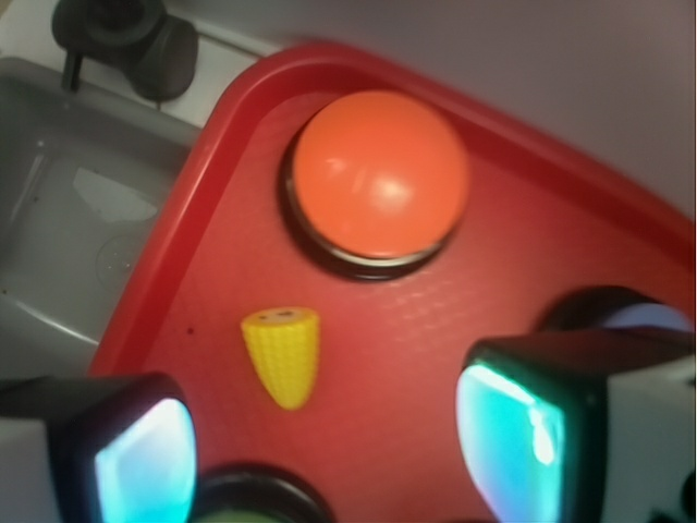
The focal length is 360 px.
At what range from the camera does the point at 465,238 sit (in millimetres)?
175

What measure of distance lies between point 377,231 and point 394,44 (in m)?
0.089

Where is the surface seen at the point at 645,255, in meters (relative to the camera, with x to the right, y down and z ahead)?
(0.167, -0.006, 0.177)

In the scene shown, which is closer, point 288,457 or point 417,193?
point 417,193

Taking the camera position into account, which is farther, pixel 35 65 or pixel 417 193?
pixel 35 65

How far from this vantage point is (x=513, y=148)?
0.168m

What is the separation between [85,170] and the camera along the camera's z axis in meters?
0.225

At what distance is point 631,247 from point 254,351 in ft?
0.644

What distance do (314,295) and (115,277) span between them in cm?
14.3

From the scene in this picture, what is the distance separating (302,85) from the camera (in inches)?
6.81

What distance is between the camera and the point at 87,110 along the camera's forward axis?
0.181 meters

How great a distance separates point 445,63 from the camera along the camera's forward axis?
156 mm

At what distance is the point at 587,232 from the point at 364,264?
0.122m

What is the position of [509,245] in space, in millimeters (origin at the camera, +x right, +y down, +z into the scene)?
(88, -10, 175)

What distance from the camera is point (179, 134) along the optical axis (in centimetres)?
17.7

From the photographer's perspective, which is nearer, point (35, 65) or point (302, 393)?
point (302, 393)

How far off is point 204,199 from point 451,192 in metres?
0.108

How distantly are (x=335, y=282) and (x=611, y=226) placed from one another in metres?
0.147

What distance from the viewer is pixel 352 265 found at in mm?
154

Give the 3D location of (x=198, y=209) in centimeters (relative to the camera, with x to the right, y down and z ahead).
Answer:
(-6.0, -2.6, 16.2)

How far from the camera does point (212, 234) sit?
17.0cm
